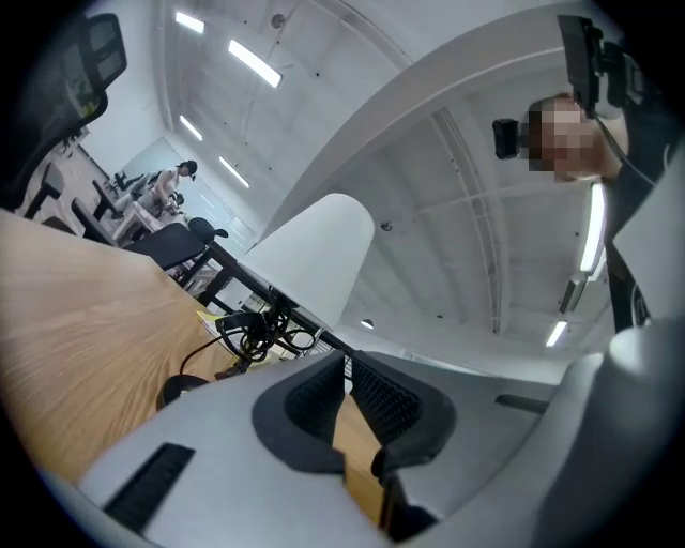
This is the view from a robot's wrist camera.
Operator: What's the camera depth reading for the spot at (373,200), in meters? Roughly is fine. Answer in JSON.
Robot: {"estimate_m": 3.1}
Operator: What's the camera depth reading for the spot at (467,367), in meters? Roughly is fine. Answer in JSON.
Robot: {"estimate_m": 4.1}
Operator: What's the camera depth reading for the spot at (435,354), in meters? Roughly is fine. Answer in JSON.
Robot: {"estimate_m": 5.0}
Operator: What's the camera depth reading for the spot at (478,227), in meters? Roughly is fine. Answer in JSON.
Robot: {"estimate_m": 2.1}
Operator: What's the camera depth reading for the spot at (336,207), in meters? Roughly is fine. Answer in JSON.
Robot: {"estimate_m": 0.2}
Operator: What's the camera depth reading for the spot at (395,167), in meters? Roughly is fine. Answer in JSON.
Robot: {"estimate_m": 2.2}
